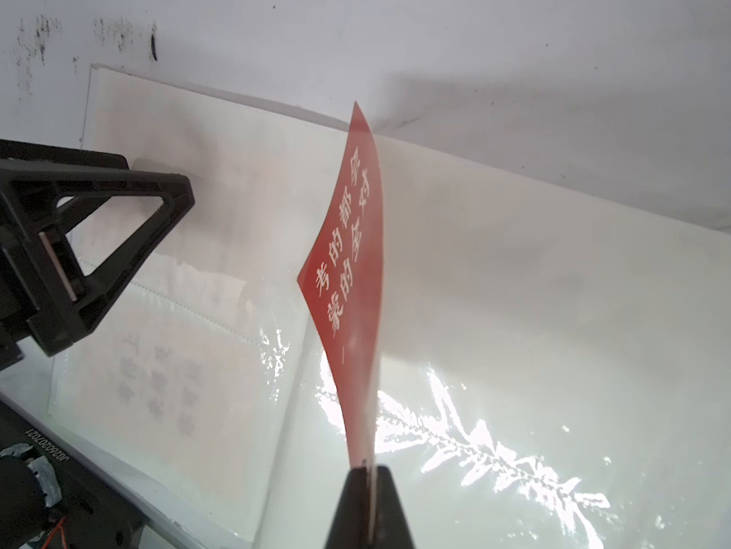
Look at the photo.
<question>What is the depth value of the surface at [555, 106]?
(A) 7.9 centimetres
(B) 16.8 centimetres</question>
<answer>B</answer>
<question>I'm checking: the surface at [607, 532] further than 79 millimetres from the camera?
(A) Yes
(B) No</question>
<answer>A</answer>
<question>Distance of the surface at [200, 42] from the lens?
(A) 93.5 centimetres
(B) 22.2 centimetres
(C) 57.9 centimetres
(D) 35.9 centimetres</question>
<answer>B</answer>
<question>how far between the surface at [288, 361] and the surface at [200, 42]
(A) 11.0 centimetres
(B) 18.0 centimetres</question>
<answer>B</answer>
